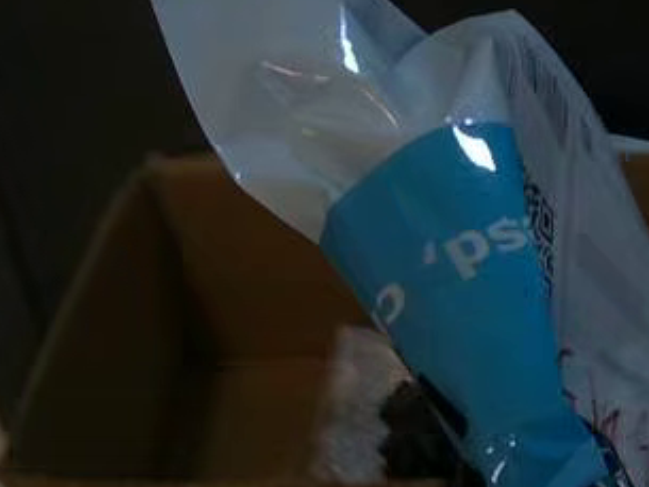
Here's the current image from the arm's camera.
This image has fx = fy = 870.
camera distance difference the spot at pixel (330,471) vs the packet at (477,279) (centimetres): 46.1
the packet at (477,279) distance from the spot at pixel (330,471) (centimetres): 48.3
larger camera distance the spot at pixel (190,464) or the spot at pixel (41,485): spot at pixel (190,464)
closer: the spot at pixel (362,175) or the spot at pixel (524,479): spot at pixel (524,479)
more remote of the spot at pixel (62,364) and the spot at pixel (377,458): spot at pixel (377,458)
